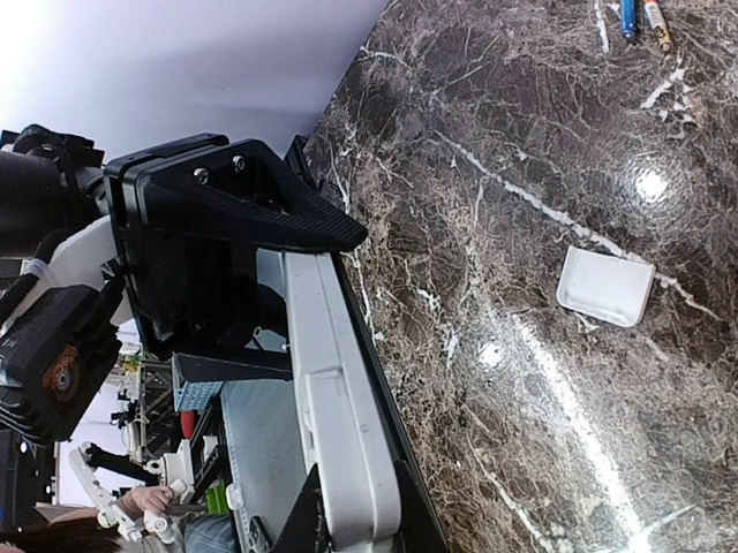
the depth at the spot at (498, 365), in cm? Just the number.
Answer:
25.5
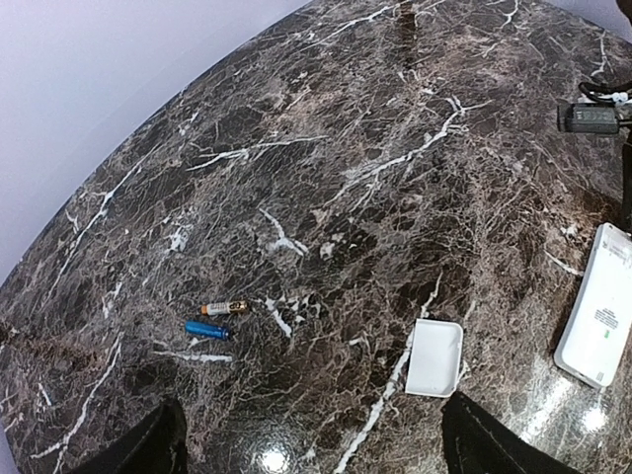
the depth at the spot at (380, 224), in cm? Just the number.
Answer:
28.9
